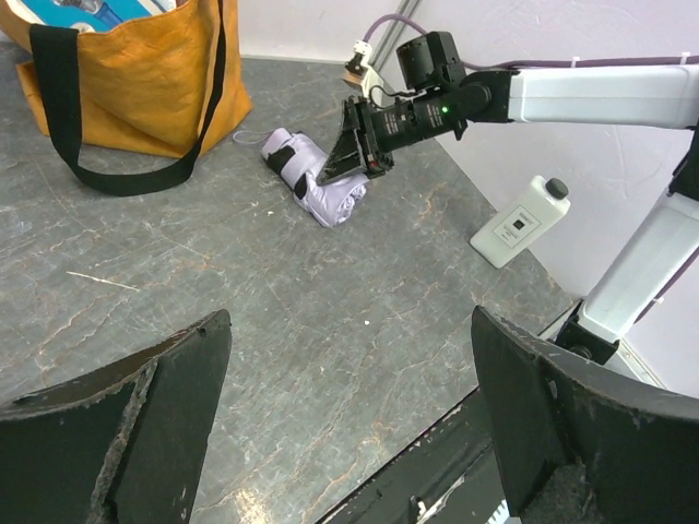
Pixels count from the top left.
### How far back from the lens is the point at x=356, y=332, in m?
Close to 0.551 m.

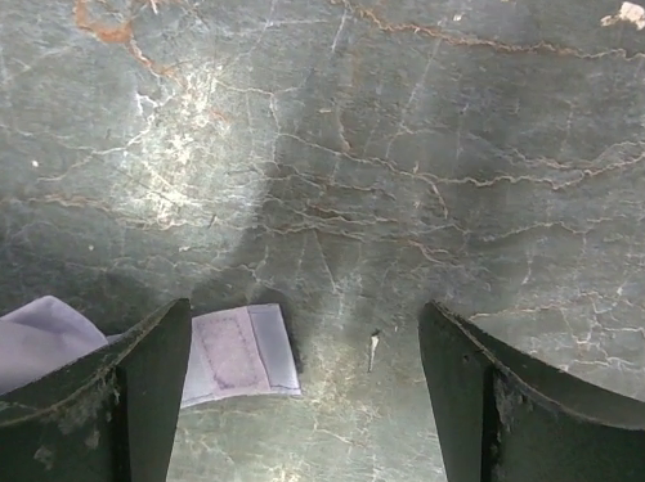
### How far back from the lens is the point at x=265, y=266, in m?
Close to 0.152 m.

